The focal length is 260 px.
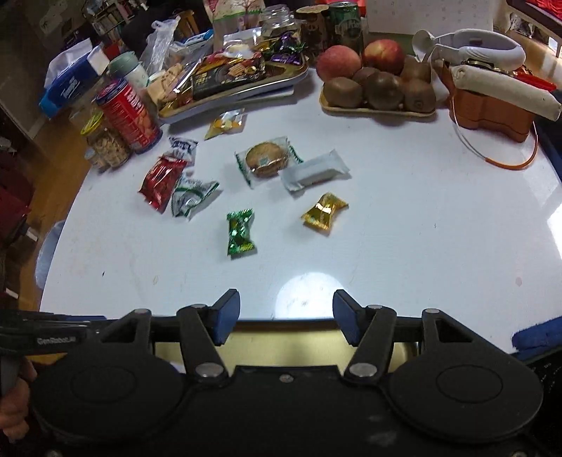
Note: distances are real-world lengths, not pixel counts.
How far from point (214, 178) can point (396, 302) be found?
0.293 m

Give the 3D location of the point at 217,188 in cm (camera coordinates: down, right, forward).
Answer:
(-5.9, -10.0, 35.9)

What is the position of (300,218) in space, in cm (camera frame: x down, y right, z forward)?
(-1.4, 1.5, 30.5)

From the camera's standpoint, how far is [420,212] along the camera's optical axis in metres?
0.272

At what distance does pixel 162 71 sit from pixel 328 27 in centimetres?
39.4

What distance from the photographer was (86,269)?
357 mm

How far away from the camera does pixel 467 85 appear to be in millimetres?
258

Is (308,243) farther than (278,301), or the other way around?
(308,243)

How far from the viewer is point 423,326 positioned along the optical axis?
2.99 inches

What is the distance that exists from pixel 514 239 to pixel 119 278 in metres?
0.530

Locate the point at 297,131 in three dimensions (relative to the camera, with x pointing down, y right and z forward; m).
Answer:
(-0.150, 0.014, 0.379)

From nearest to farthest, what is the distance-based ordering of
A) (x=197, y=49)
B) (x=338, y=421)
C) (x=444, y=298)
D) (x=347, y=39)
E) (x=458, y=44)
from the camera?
1. (x=338, y=421)
2. (x=444, y=298)
3. (x=458, y=44)
4. (x=347, y=39)
5. (x=197, y=49)

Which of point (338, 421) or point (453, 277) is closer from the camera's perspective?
point (338, 421)

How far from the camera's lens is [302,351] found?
0.227 meters

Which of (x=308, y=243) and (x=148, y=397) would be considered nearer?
(x=148, y=397)

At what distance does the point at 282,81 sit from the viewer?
15.25 inches

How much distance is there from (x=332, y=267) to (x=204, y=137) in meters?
0.327

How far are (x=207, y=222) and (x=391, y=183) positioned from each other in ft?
0.782

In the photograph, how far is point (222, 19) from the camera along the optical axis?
1.622 feet

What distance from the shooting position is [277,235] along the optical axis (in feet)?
0.986

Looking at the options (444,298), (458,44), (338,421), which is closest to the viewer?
(338,421)

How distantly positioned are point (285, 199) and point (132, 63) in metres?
0.423

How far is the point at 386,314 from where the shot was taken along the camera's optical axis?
0.087 metres
